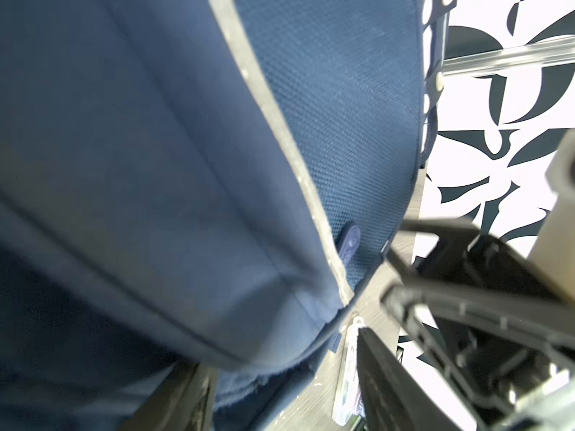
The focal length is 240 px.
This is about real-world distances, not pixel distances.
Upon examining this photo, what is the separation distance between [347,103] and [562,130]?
73.3cm

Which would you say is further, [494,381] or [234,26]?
[494,381]

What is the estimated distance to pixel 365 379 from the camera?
0.091 meters

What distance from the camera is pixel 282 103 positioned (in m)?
0.063

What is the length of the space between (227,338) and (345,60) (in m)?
0.093

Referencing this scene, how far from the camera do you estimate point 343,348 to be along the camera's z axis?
357 millimetres

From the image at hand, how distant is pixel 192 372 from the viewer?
0.070 metres

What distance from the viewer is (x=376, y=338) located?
8.8 cm

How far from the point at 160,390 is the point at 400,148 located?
13.4cm

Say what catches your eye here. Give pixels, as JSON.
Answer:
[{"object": "student bag", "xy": [119, 187]}]

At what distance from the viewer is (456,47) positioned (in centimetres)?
57.6

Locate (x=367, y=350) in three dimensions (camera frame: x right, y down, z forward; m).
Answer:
(0.029, 0.045, 0.087)

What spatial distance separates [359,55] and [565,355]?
5.37 inches

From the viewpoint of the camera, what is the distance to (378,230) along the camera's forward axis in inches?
5.26

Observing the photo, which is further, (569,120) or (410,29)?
(569,120)

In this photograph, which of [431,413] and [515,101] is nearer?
[431,413]

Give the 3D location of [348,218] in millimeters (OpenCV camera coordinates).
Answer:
(28, 1, 110)

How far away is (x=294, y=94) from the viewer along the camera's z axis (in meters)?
0.065
